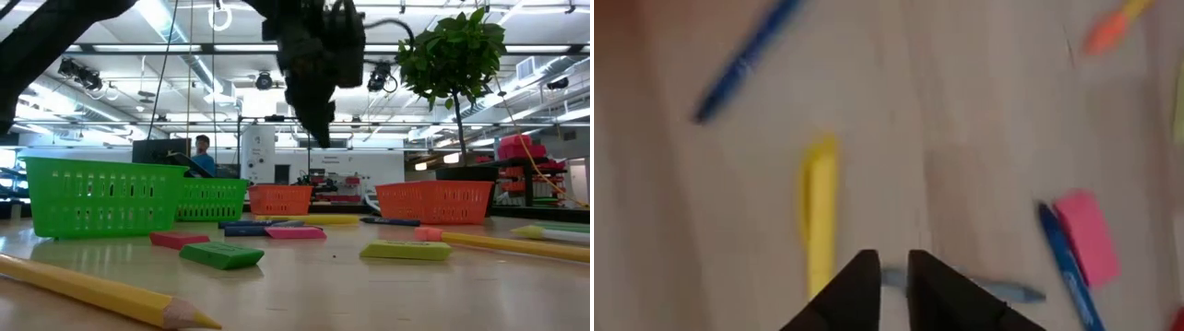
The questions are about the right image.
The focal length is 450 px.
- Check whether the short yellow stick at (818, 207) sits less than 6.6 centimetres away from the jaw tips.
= No
